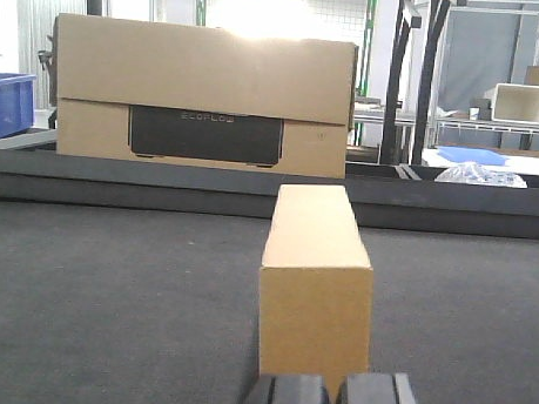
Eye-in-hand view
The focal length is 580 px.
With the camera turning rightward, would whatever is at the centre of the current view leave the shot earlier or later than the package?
Later.
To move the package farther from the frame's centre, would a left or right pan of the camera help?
Right.
